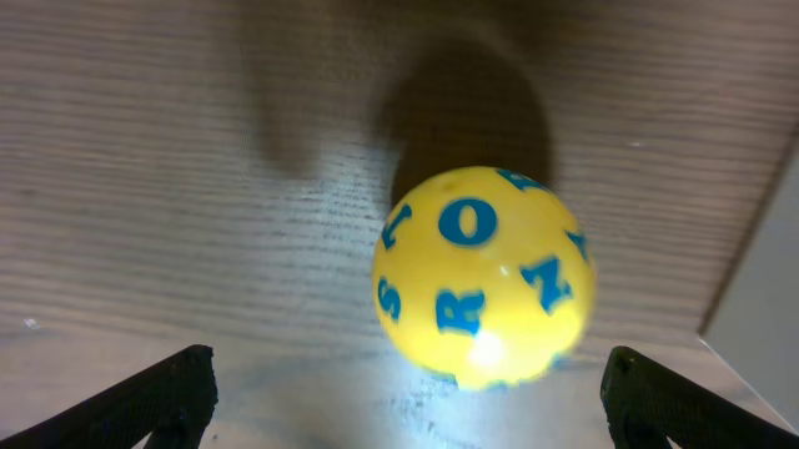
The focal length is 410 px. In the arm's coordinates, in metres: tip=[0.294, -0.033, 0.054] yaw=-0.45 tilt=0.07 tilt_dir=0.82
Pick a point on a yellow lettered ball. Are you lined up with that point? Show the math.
Yellow lettered ball: at (483, 278)
Going straight down, the gripper lands at: (397, 337)
Error right in the picture ≈ 0.020 m
Error up in the picture ≈ 0.021 m
Picture right, in the arm's axes = (cos(yaw), sin(yaw)) = (cos(-0.45), sin(-0.45)) = (0.900, -0.435)
Picture up, in the arm's axes = (-sin(yaw), cos(yaw)) = (0.435, 0.900)
Move = error right · picture right + error up · picture up = 0.020 · (0.900, -0.435) + 0.021 · (0.435, 0.900) = (0.027, 0.010) m
New position = tip + move = (0.294, -0.033) + (0.027, 0.010) = (0.321, -0.023) m
Length of the move = √(0.027² + 0.010²) = 0.029 m
Lined up (within 0.02 m)? 0.029 ≥ 0.02, so no
